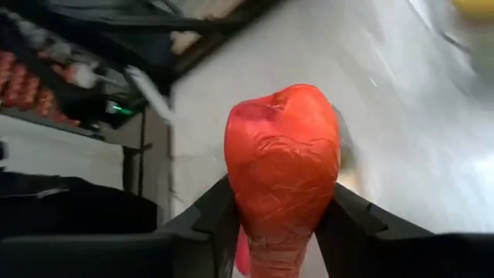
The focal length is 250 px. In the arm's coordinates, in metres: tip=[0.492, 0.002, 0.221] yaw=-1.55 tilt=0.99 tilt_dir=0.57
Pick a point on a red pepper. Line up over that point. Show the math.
Red pepper: at (282, 166)
Going straight down, the gripper lands at: (385, 226)
Gap right in the image ≈ 0.023 m (measured in the arm's xy plane; from this camera angle, the point appears left of the landing spot)
Gap up in the image ≈ -0.005 m (measured in the arm's xy plane; from this camera angle, the point appears above the landing spot)
Image right, in the arm's axes = (cos(yaw), sin(yaw)) = (cos(-1.55), sin(-1.55)) = (0.021, -1.000)
Image up, in the arm's axes = (-sin(yaw), cos(yaw)) = (1.000, 0.021)
Move = gap right × image right + gap up × image up = 0.023 × (0.021, -1.000) + (-0.005) × (1.000, 0.021) = (-0.005, -0.023) m
Target = tip + move = (0.492, 0.002) + (-0.005, -0.023) = (0.487, -0.021) m
Length of the move = √((-0.005)² + (-0.023)²) = 0.024 m
Lined up already (within 0.02 m)? 0.024 ≥ 0.02, so no
